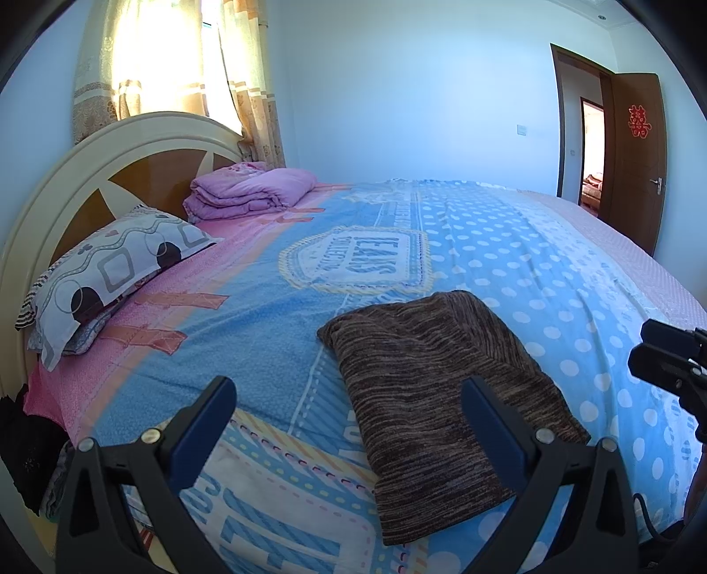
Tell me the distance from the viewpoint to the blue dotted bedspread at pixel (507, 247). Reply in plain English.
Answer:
It's roughly 56.1 cm from the lens.
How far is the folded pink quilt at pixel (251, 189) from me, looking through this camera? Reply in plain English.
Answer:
Looks like 94.3 cm.
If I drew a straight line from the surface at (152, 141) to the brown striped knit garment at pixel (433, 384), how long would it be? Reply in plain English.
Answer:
Around 118.5 cm.
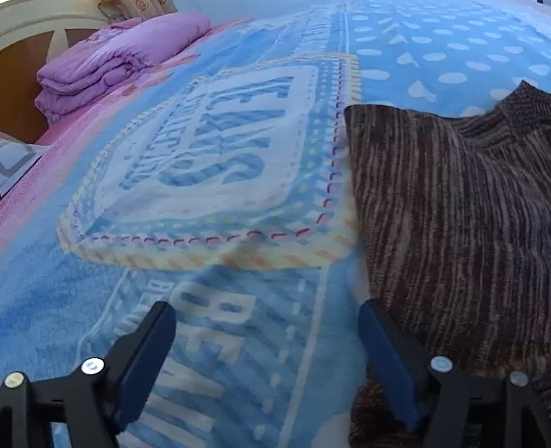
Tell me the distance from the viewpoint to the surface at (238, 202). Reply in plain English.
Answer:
It's roughly 18.2 cm from the lens.
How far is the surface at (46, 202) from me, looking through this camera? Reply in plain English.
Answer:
Looks like 29.2 cm.
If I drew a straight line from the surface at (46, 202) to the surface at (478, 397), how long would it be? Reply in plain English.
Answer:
Around 42.0 cm.
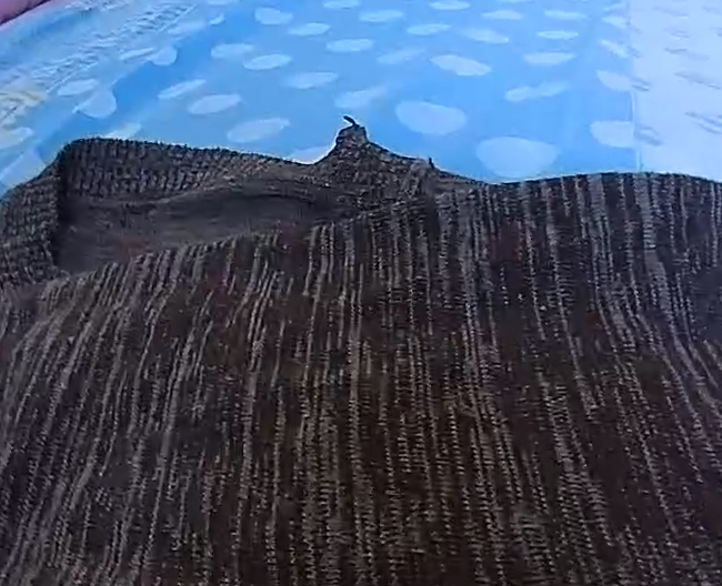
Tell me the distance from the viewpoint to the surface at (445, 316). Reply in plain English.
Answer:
It's roughly 17.3 cm from the lens.
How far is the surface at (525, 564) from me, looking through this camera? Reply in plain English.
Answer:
Looks like 11.4 cm.
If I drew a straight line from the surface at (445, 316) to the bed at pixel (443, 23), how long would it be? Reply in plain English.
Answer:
Around 35.5 cm.
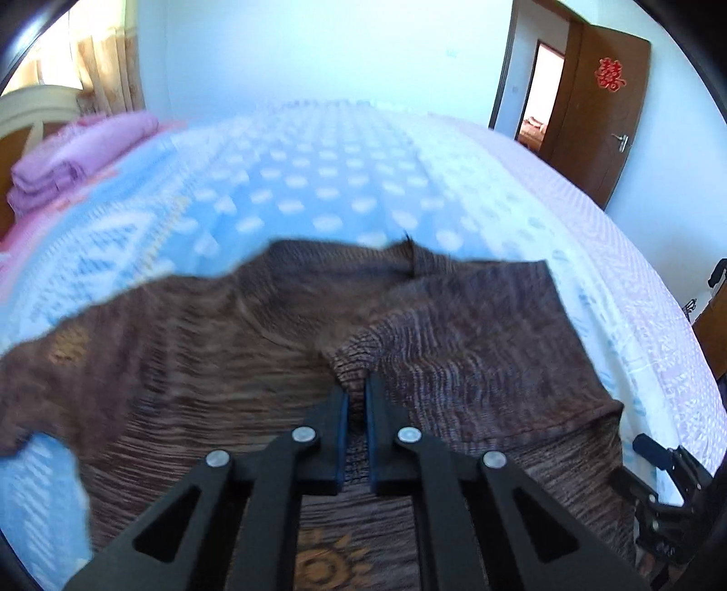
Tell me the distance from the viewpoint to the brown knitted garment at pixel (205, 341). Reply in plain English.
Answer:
It's roughly 18.1 cm from the lens.
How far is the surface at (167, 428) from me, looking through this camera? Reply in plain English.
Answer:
Looks like 13.7 cm.
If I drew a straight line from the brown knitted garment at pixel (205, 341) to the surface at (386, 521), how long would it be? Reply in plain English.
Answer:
Around 16.8 cm.
